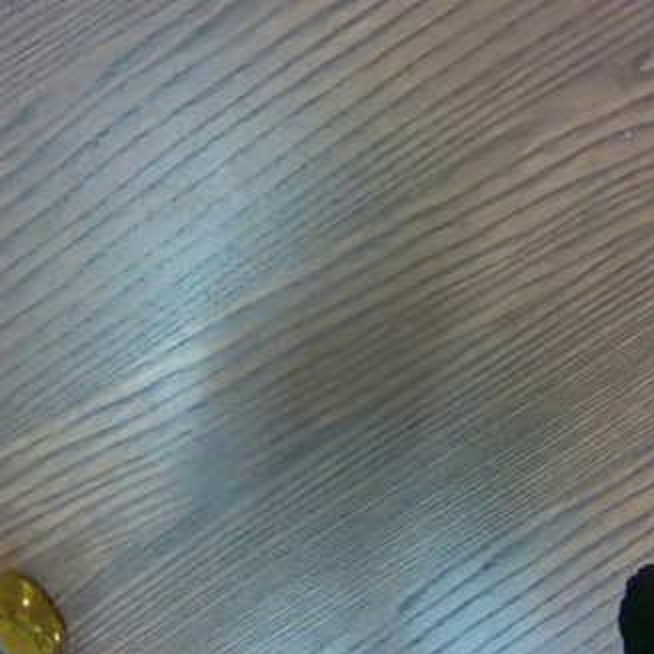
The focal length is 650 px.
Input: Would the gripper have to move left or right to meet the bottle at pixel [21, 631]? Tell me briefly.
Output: To grasp the bottle at pixel [21, 631], the jaws have to slide left.
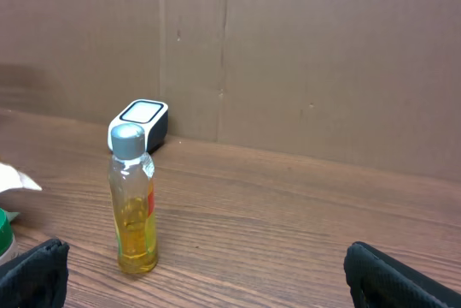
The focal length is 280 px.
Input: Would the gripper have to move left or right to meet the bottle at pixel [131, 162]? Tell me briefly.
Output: To grasp the bottle at pixel [131, 162], the jaws have to slide left.
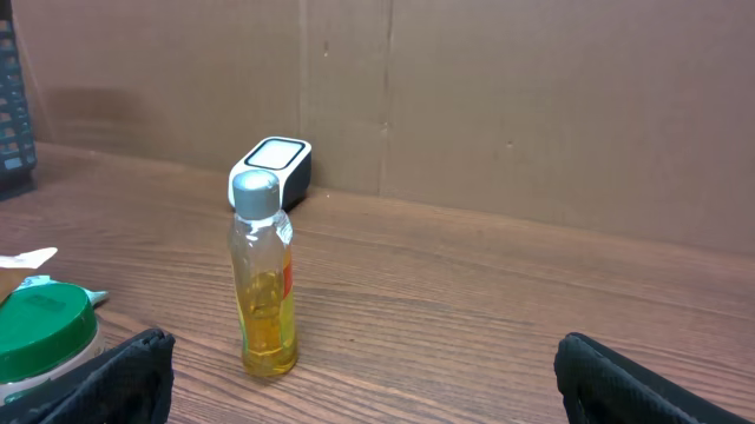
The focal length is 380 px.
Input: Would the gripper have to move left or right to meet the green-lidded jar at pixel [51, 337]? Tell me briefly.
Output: To grasp the green-lidded jar at pixel [51, 337], the jaws have to slide left.
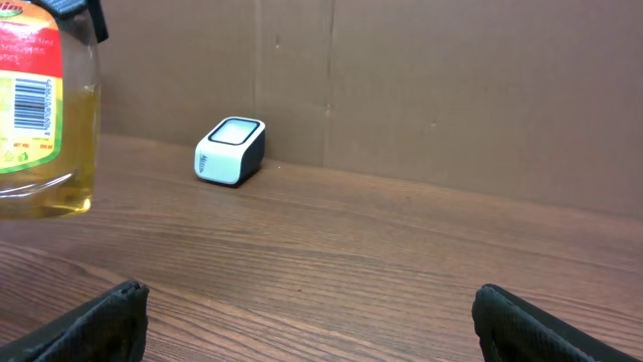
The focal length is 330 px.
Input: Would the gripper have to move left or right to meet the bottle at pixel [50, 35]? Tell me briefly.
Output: To grasp the bottle at pixel [50, 35], the jaws have to slide left.
